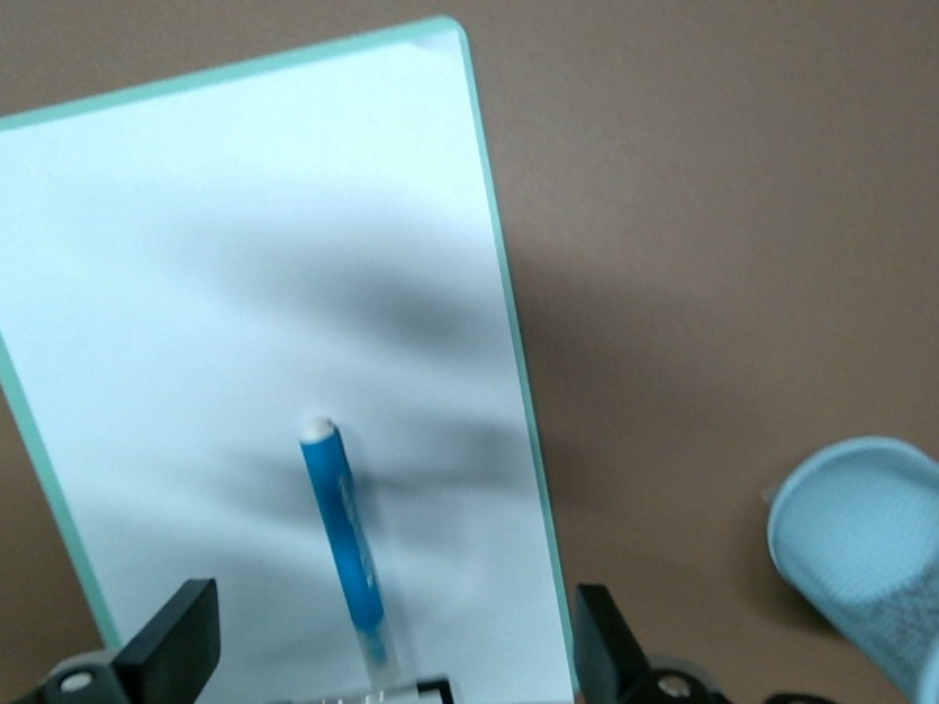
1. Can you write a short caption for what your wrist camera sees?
A gripper hovers over a whiteboard on a brown surface, with a light blue mesh container off to the side.
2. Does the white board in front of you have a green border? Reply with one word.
Yes
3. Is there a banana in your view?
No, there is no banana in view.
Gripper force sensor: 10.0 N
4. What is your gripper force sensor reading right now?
10.0 N
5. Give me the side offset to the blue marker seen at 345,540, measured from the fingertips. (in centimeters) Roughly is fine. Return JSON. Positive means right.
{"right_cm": -3}
